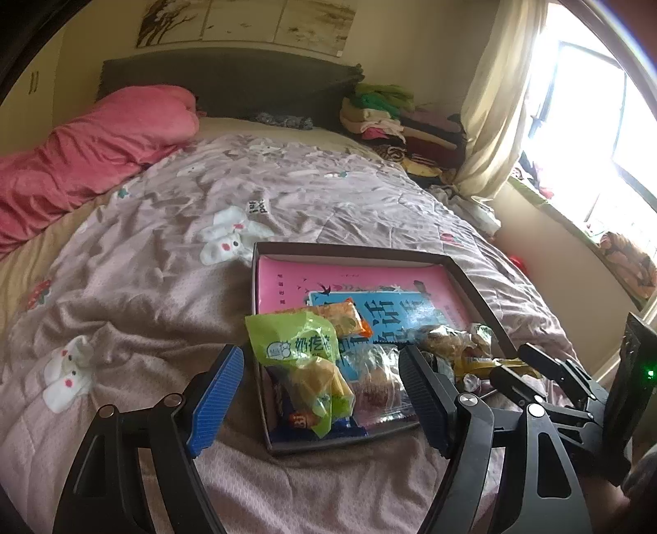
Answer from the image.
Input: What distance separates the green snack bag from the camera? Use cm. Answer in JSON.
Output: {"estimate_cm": 17.4}
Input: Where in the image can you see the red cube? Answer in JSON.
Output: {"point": null}
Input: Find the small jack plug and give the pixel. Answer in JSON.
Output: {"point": null}
